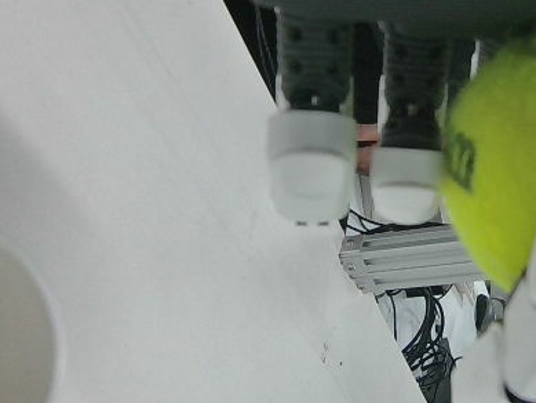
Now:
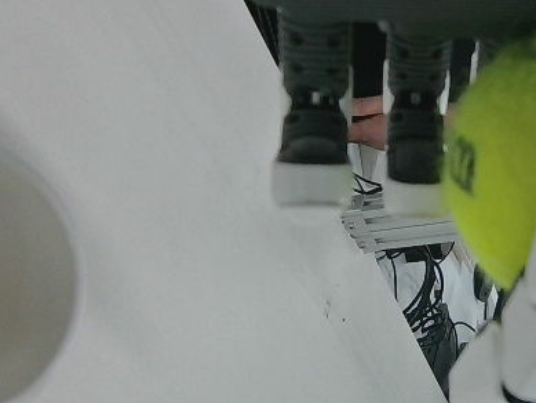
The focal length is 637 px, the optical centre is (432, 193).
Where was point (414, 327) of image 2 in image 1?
[413, 366]
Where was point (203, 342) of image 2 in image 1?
[194, 395]
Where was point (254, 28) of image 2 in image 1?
[254, 69]
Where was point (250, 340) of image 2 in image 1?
[243, 389]
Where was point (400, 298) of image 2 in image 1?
[399, 337]
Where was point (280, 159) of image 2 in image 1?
moved
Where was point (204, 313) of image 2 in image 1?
[196, 364]
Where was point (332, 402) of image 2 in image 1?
out of view
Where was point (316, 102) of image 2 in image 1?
moved
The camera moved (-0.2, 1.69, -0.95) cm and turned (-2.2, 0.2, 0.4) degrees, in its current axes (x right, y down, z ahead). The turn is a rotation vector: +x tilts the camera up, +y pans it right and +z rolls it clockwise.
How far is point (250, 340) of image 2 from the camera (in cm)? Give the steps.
Same point in image 1: (243, 389)
Lens distortion: small
Without the rotation = (243, 389) rotated by (2.2, -0.2, -0.4) degrees = (244, 364)
Disparity in y = 364 - 340 = 24 px
Pixels from centre = 364 - 193 = 171 px
Depth = (focal length × move down - pixels from centre × move ahead) / disparity = (637 × 1.69 - 171 × (-0.95)) / 24 = (1076.53 - (-162.45)) / 24 = 1238.98 / 24 = 51.6 cm
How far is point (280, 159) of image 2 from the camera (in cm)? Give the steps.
Same point in image 1: it moved, so can't triangulate
Estimated depth ≈ 15.4 cm
